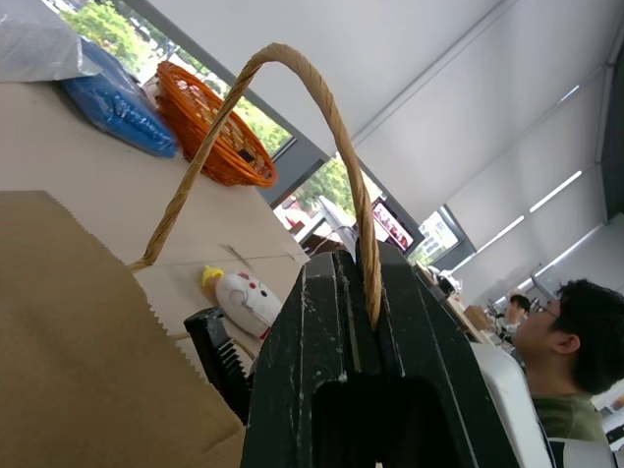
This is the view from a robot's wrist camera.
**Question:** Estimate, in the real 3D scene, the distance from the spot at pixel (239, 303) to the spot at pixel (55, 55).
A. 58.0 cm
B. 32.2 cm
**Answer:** B. 32.2 cm

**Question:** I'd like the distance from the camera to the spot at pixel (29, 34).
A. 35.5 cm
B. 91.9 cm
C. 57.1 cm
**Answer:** A. 35.5 cm

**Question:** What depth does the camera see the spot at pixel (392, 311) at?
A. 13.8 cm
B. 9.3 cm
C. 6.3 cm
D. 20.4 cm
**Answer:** C. 6.3 cm

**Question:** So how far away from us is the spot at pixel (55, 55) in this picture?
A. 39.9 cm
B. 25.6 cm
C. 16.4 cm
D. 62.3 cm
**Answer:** A. 39.9 cm

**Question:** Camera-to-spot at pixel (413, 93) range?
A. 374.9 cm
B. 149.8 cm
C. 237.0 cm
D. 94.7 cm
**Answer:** B. 149.8 cm

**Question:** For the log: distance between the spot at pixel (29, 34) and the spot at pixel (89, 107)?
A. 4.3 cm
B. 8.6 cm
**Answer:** B. 8.6 cm

